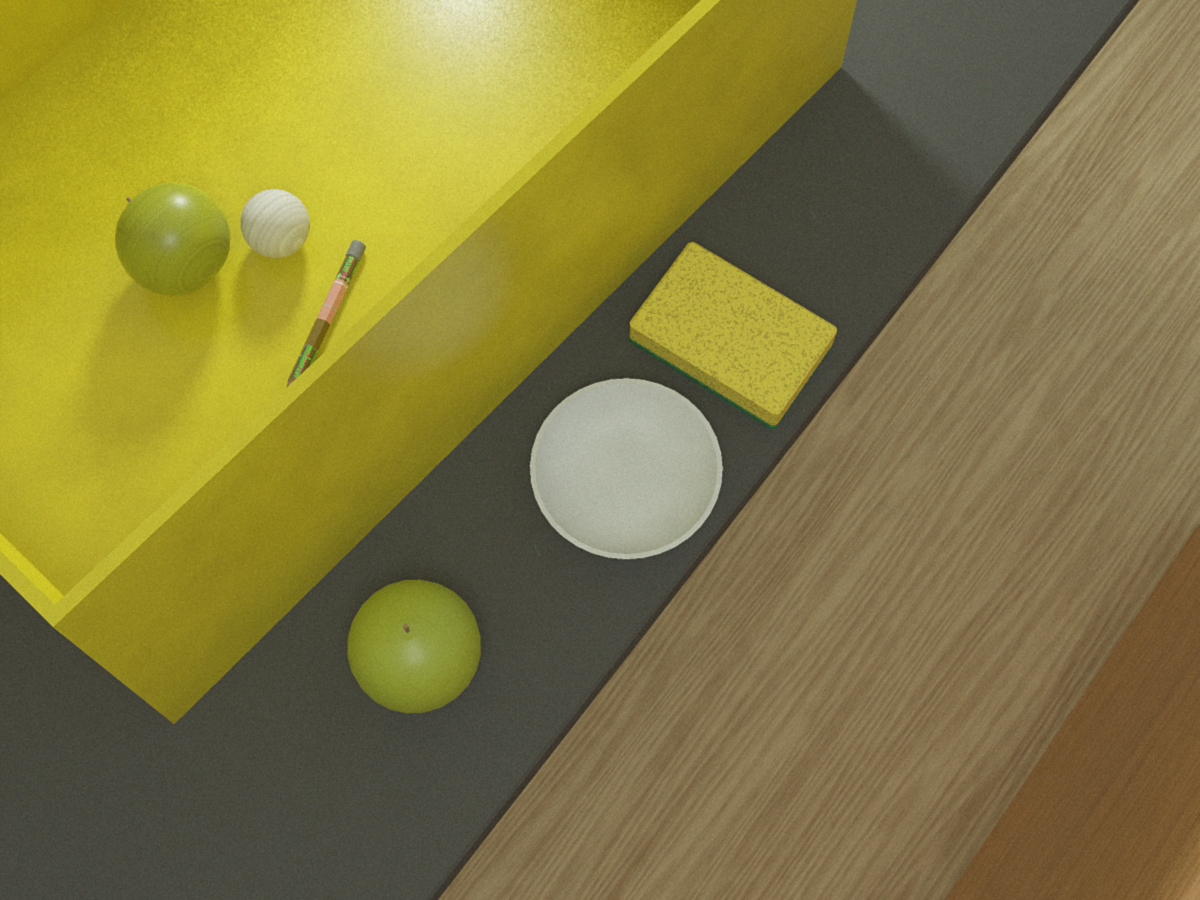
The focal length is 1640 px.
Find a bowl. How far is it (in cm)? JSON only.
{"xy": [626, 468], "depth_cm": 98.9}
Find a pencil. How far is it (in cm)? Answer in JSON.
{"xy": [328, 309], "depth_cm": 101.8}
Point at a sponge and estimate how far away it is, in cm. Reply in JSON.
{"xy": [732, 335], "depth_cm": 99.5}
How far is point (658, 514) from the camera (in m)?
0.978
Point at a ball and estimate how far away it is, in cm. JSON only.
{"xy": [275, 223], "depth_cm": 100.5}
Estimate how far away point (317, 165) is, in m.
1.065
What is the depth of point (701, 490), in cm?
97.4
